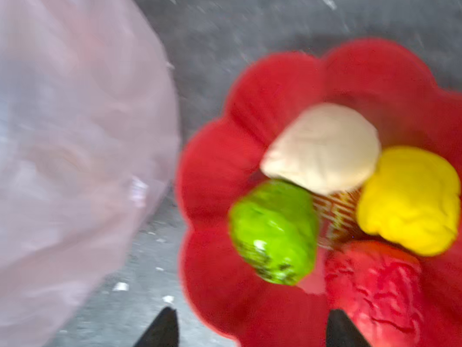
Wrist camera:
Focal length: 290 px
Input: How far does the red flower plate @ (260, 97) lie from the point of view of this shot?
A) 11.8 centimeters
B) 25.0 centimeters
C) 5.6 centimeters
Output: B) 25.0 centimeters
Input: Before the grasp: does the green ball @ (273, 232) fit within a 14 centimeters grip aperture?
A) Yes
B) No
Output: A) Yes
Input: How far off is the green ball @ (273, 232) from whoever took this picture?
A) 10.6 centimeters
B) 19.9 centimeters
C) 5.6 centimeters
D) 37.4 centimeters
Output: B) 19.9 centimeters
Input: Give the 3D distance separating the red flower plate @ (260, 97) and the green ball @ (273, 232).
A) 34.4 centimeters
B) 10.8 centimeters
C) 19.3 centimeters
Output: B) 10.8 centimeters
